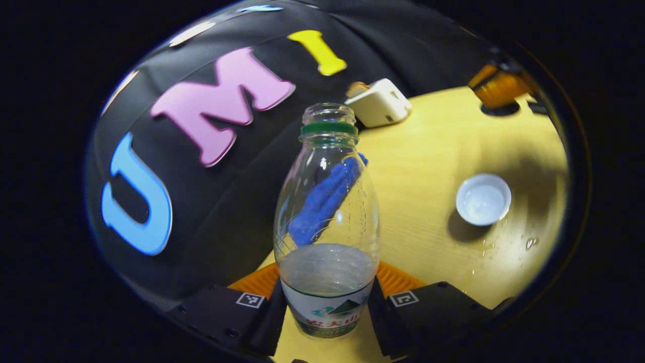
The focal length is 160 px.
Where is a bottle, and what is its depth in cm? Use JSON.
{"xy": [325, 225], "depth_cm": 7.5}
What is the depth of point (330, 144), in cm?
8.4
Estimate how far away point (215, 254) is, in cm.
30.8
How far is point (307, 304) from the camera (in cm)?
6.7
